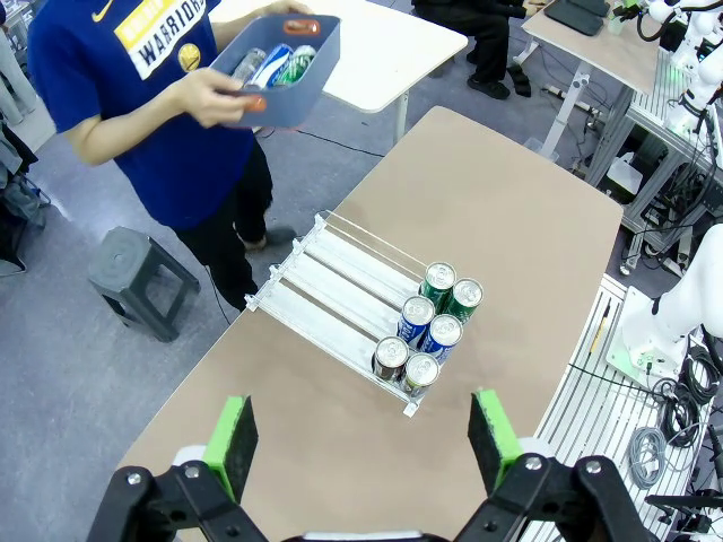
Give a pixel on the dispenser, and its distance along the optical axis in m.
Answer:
[321, 276], 0.810 m

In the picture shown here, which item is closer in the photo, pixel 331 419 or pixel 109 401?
pixel 331 419

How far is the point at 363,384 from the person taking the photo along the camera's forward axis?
2.366 ft

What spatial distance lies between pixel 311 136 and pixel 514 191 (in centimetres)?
150.0

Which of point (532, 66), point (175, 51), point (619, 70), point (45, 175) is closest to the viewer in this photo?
point (175, 51)

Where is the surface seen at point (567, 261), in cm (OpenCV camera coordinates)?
(44.5, -6.0, 84.0)

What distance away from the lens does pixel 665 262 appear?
1845 mm

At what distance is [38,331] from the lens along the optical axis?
1667 millimetres

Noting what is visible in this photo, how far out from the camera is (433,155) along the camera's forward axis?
956mm

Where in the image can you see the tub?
(295,99)

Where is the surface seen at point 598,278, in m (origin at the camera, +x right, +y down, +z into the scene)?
(0.519, -0.023, 0.825)

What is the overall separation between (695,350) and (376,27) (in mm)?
1381

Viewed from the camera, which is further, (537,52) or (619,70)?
(537,52)

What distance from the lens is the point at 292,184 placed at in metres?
1.97

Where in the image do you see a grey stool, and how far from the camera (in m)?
[138, 276], 1.357 m

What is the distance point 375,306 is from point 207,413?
380 mm

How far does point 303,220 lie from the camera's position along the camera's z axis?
6.156 feet

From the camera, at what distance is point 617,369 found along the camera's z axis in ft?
2.84

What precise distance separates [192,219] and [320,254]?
1.180 feet

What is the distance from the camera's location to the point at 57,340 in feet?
5.42
